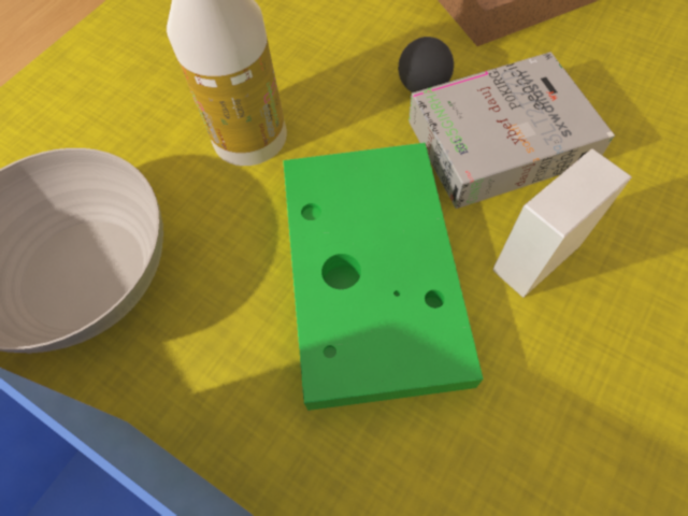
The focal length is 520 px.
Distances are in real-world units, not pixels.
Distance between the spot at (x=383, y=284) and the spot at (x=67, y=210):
23.0 centimeters
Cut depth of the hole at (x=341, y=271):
1.8 centimeters
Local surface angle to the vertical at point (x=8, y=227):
36 degrees
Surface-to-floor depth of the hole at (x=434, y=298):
1.2 centimeters
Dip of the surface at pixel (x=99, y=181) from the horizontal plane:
60 degrees
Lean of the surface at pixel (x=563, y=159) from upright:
0 degrees
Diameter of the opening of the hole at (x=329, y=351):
0.8 centimeters
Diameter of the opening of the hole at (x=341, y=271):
2.5 centimeters
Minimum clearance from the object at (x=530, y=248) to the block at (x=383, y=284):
2.9 centimeters
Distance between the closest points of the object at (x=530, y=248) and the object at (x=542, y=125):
3.2 centimeters
